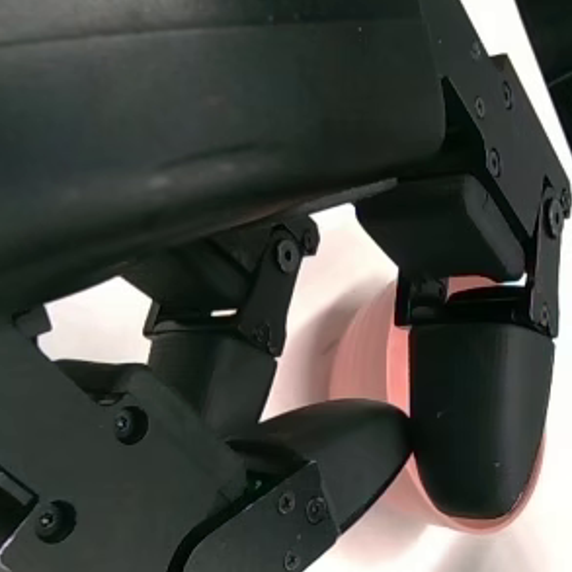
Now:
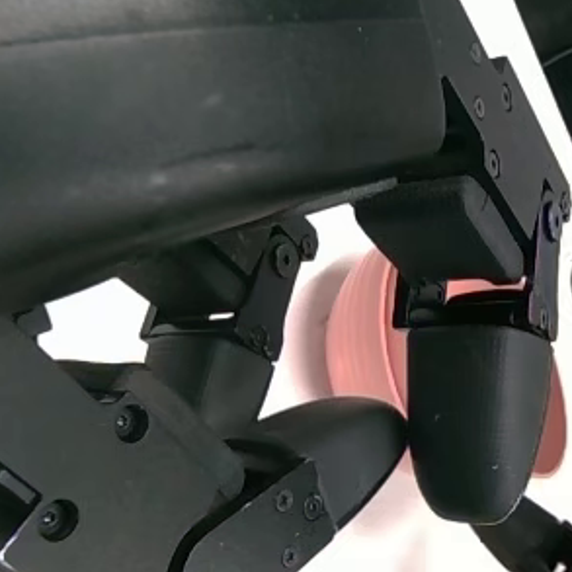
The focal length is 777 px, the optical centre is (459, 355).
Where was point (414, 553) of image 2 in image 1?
out of view
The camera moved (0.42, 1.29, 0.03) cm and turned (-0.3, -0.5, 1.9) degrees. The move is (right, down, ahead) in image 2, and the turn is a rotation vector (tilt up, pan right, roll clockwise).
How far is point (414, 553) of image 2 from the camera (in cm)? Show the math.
In image 1: out of view, so can't triangulate
Depth by eye: about 35.7 cm
